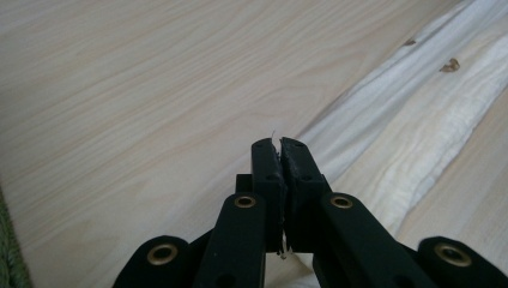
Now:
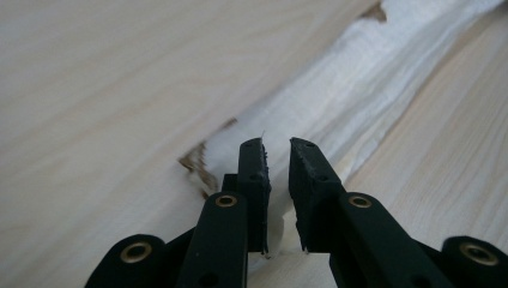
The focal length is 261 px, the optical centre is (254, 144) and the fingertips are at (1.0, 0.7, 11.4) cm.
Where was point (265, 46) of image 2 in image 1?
[320, 82]
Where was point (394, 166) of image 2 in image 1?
[454, 204]
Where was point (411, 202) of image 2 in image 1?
[474, 242]
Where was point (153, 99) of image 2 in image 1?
[220, 128]
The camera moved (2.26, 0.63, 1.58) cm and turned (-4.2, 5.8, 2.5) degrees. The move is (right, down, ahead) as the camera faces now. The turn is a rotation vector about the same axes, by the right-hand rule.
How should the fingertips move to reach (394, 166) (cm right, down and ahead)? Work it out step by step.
Same point in image 1: (454, 204)
Lens distortion: small
Corrected for the turn = (454, 204) rotated by (4.2, -5.8, -2.5) degrees = (415, 173)
Shift in x = 415 − 394 = 21 px
Pixels from centre = 415 − 254 = 161 px
Depth = (focal length × move right − pixels from centre × move ahead) ÷ shift = (261 × 2.26 − 161 × 1.58) ÷ 21 = (589.86 − 254.38) ÷ 21 = 335.48 ÷ 21 = 16.0 cm
Right of the camera = (x − centre x) × depth ÷ focal length = (394 − 254) × 16.0 ÷ 261 = 8.6 cm
Down from the camera = (y − centre y) × depth ÷ focal length = (166 − 144) × 16.0 ÷ 261 = 1.3 cm
From the fingertips = (right, down, depth) − fingertips = (8.6, 1.3, 16.0) − (1.0, 0.7, 11.4) = (7.6, 0.6, 4.6) cm
Would the fingertips close on that exact spot? no
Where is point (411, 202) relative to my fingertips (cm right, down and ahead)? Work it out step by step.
Same point in image 1: (474, 242)
Lens distortion: small
Corrected for the turn = (474, 242) rotated by (4.2, -5.8, -2.5) degrees = (431, 206)
Shift in x = 431 − 411 = 20 px
Pixels from centre = 431 − 254 = 177 px
Depth = (focal length × move right − pixels from centre × move ahead) ÷ shift = (261 × 2.26 − 177 × 1.58) ÷ 20 = (589.86 − 279.66) ÷ 20 = 310.2 ÷ 20 = 15.5 cm
Right of the camera = (x − centre x) × depth ÷ focal length = (411 − 254) × 15.5 ÷ 261 = 9.3 cm
Down from the camera = (y − centre y) × depth ÷ focal length = (202 − 144) × 15.5 ÷ 261 = 3.4 cm
From the fingertips = (right, down, depth) − fingertips = (9.3, 3.4, 15.5) − (1.0, 0.7, 11.4) = (8.3, 2.7, 4.1) cm
Would the fingertips close on that exact spot? no
